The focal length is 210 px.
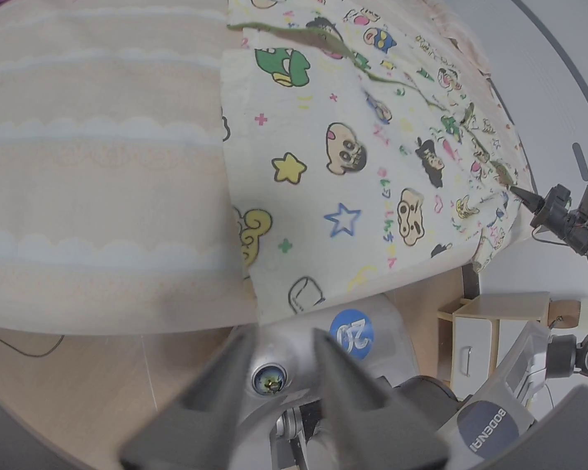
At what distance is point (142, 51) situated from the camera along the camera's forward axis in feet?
0.358

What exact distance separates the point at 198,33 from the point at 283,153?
144mm

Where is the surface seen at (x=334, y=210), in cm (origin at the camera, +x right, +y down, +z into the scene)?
(2.8, -1.7, 15.0)

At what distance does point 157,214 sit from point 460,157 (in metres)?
0.374

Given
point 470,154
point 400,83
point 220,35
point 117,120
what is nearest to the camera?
point 117,120

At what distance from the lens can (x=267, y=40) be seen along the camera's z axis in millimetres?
156

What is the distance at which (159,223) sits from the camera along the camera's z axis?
10.6cm

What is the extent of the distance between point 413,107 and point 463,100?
0.285m

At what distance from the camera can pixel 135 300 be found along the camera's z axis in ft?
0.313

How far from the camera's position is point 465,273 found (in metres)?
0.950

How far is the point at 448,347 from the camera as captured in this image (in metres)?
0.840

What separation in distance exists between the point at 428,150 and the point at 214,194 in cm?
23.9

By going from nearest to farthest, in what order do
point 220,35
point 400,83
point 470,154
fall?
point 220,35
point 400,83
point 470,154

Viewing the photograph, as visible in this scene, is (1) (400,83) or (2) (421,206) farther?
(1) (400,83)

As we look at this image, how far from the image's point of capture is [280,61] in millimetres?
153

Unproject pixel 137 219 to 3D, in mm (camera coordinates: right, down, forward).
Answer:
(-86, -8, 101)

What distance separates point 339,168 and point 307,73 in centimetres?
9.5

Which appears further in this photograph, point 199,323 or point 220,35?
point 220,35

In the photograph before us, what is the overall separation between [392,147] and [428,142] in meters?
0.084

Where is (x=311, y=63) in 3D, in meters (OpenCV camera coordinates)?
(0.018, -0.159, 0.165)

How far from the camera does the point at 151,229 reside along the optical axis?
10.4 centimetres

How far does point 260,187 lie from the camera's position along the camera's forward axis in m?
0.130
